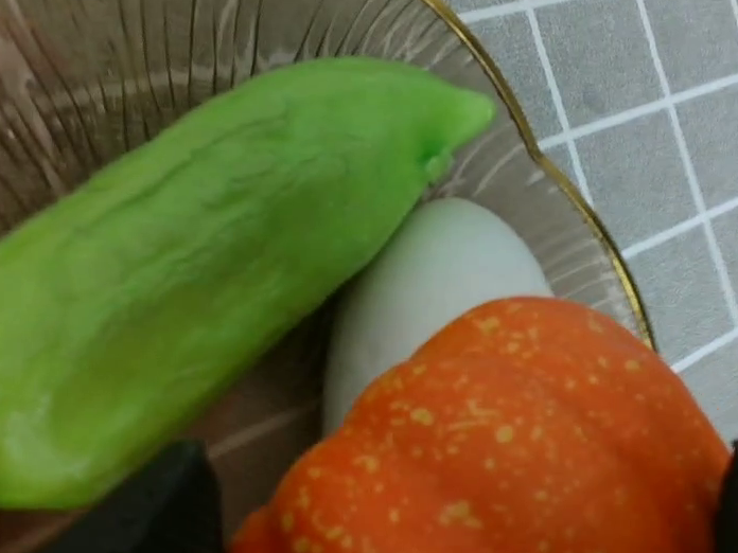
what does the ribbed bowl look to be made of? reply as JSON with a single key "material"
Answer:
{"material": "clear glass or plastic"}
Need the closer of the green cucumber @ (x=171, y=277) and point (x=716, y=336) to the camera.
Answer:
the green cucumber @ (x=171, y=277)
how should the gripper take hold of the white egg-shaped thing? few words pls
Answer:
gently, with light force
How far are the green cucumber @ (x=171, y=277) and point (x=619, y=345) from each other, in centimeters? No need to be exact. Don't use digits.
Answer:
seven centimetres
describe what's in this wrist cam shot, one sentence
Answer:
A close-up of a see-through ribbed bowl with a gold rim on a grey and white checked surface, holding a long green vegetable-like object, a white egg-shaped object and an orange speckled pumpkin-like object, with dark gripper tips at the bottom edge.
depth of point (x=313, y=116) relative to point (x=619, y=345), how much more
(in centimeters) No need to be exact. Don't use digits.
Answer:
five centimetres
